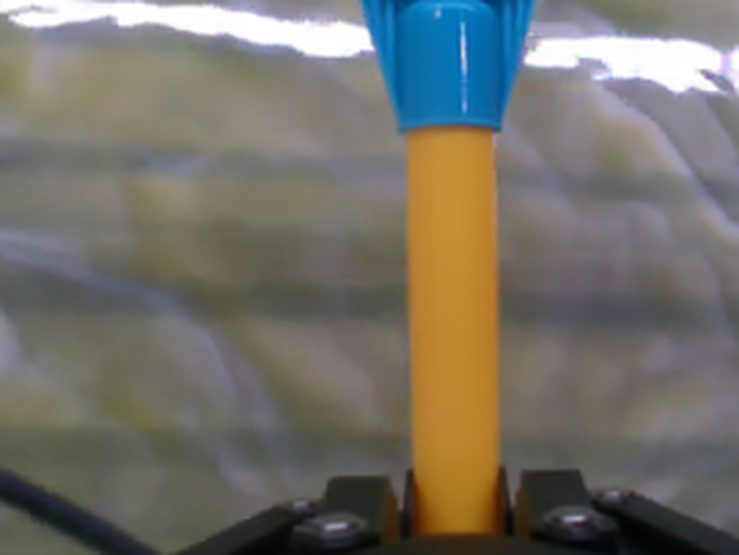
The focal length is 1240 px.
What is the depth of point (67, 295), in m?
0.325
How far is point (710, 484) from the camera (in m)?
0.334
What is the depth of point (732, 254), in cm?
36.5
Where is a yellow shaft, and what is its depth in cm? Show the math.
Position in the image: (454, 256)
Endpoints: (409, 331), (497, 330)
Span in the image = sqrt((497 - 409)^2 + (331 - 330)^2) = 88 px
Actual span: about 1.1 cm
Depth = focal length * actual span / span in the image = 1240 * 1.1 / 88 = 15.5 cm
